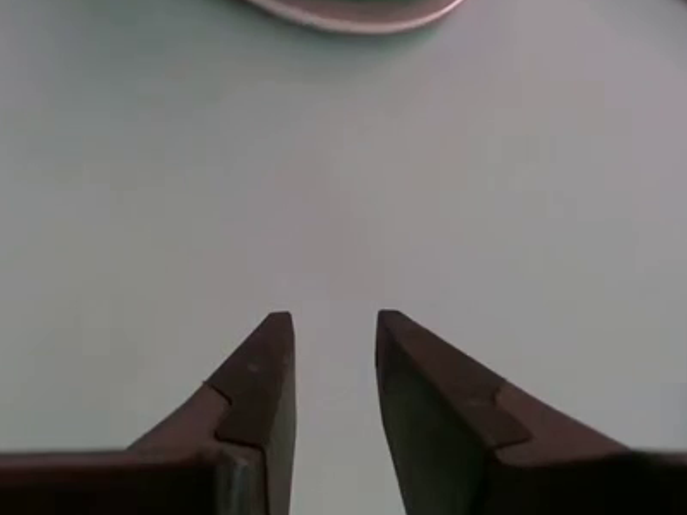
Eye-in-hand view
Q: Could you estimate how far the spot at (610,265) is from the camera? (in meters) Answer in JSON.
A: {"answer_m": 0.389}
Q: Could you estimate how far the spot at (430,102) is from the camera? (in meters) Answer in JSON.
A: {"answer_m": 0.366}
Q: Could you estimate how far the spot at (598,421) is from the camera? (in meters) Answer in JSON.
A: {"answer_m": 0.350}
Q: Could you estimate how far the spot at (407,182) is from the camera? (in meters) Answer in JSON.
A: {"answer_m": 0.342}
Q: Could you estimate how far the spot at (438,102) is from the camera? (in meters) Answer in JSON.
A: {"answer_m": 0.369}
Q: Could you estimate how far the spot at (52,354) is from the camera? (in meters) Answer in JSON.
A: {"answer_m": 0.236}
